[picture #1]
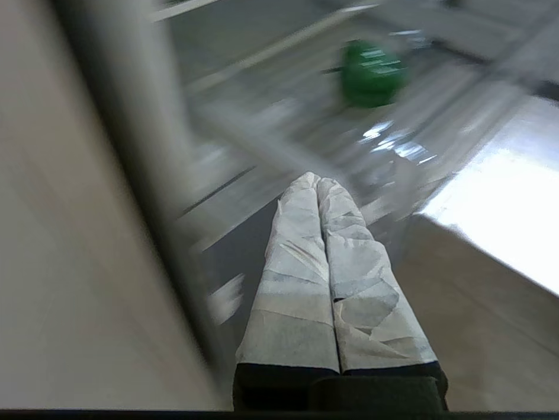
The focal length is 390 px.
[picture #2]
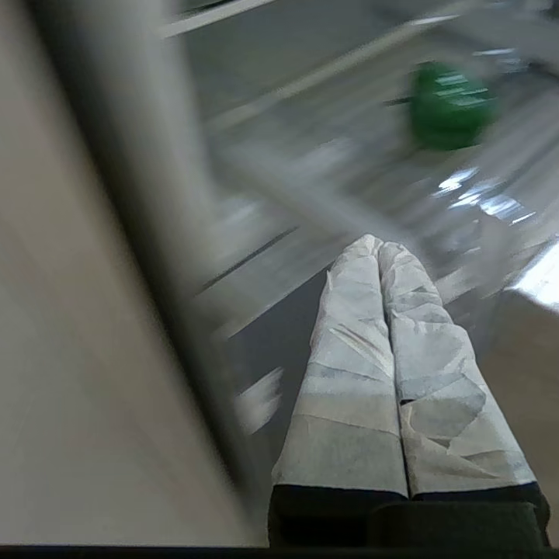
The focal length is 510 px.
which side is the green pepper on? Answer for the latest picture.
right
